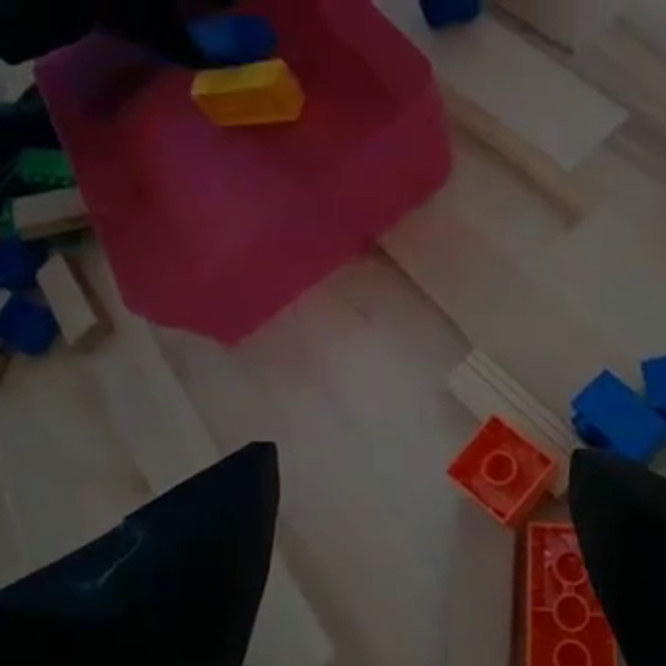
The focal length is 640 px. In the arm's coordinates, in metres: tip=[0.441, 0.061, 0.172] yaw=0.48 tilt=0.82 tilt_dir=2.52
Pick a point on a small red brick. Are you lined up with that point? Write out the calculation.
Small red brick: at (505, 475)
Where the gripper would land if lowered vertically: (588, 540)
Gap right in the image ≈ -0.024 m
Gap up in the image ≈ 0.023 m
Image right, in the arm's axes = (cos(yaw), sin(yaw)) = (cos(0.48), sin(0.48)) = (0.887, 0.462)
Image up, in the arm's axes = (-sin(yaw), cos(yaw)) = (-0.462, 0.887)
Move = gap right * image right + gap up * image up = -0.024 * (0.887, 0.462) + 0.023 * (-0.462, 0.887) = (-0.032, 0.009) m
Goal = tip + move = (0.441, 0.061) + (-0.032, 0.009) = (0.409, 0.070) m
Distance to move = sqrt((-0.032)^2 + 0.009^2) = 0.033 m
Lined up (within 0.02 m)? 0.033 >= 0.02, so no
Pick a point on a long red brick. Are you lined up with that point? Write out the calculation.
Long red brick: at (572, 609)
Where the gripper would land if lowered vertically: (588, 540)
Gap right in the image ≈ -0.006 m
Gap up in the image ≈ -0.026 m
Image right, in the arm's axes = (cos(yaw), sin(yaw)) = (cos(0.48), sin(0.48)) = (0.887, 0.462)
Image up, in the arm's axes = (-sin(yaw), cos(yaw)) = (-0.462, 0.887)
Move = gap right * image right + gap up * image up = -0.006 * (0.887, 0.462) + (-0.026) * (-0.462, 0.887) = (0.007, -0.026) m
Goal = tip + move = (0.441, 0.061) + (0.007, -0.026) = (0.448, 0.035) m
Distance to move = sqrt(0.007^2 + (-0.026)^2) = 0.027 m
Lined up (within 0.02 m)? 0.027 >= 0.02, so no
